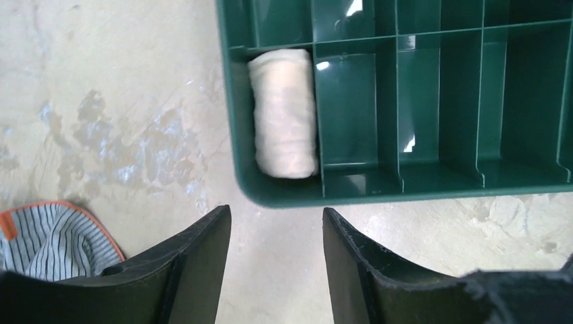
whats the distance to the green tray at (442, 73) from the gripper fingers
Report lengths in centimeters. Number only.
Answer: 21.8
